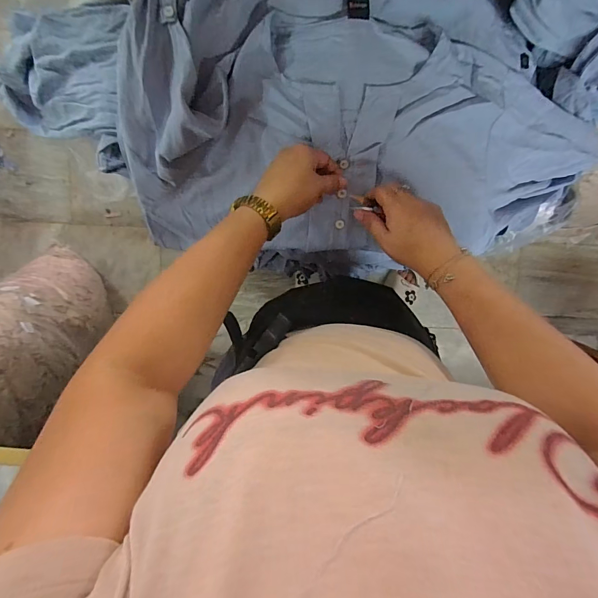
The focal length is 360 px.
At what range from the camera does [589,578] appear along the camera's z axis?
15.3 cm

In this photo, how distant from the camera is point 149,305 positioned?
0.283 metres

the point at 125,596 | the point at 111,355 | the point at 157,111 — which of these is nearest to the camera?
the point at 125,596

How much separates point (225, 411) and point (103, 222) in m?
1.278

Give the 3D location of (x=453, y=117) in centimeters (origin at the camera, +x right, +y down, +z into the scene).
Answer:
(18.5, -21.9, 42.3)

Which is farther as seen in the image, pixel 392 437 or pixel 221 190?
pixel 221 190

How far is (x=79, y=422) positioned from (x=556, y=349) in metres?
0.365

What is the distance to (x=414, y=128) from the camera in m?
0.418

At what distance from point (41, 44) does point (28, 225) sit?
1.069 meters

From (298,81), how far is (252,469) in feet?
1.340

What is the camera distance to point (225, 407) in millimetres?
209

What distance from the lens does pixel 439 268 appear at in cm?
37.1

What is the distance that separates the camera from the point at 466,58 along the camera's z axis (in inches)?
16.28

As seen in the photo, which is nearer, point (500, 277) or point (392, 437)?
point (392, 437)

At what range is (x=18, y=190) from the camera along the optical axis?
4.053 ft

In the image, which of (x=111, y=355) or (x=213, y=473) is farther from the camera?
(x=111, y=355)

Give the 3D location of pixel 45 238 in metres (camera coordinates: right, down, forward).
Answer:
(-0.877, -0.215, 1.233)

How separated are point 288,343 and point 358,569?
22.7 centimetres

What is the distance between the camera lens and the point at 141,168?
422mm

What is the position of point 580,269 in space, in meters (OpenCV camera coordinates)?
(0.949, -0.105, 1.222)

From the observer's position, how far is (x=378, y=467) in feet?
0.614

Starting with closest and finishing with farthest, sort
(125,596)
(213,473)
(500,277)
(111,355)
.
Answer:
(125,596) → (213,473) → (111,355) → (500,277)

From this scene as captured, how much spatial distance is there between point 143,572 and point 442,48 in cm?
51.8
